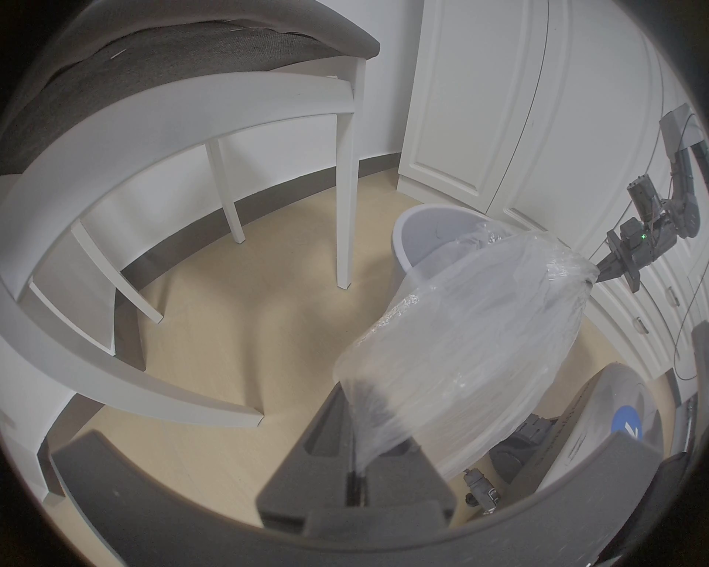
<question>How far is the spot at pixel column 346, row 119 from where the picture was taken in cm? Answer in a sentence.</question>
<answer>I'd estimate 18.9 centimetres.</answer>
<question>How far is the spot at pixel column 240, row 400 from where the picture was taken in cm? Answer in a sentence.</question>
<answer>I'd estimate 27.7 centimetres.</answer>
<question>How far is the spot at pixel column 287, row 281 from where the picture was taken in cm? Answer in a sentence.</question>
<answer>I'd estimate 45.3 centimetres.</answer>
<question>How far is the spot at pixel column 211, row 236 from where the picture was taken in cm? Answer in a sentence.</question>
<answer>I'd estimate 51.6 centimetres.</answer>
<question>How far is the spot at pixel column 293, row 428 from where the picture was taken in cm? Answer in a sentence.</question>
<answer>I'd estimate 26.2 centimetres.</answer>
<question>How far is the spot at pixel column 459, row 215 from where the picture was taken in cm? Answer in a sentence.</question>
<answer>I'd estimate 26.7 centimetres.</answer>
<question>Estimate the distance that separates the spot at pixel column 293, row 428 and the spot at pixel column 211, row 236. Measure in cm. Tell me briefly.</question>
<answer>About 58.7 centimetres apart.</answer>
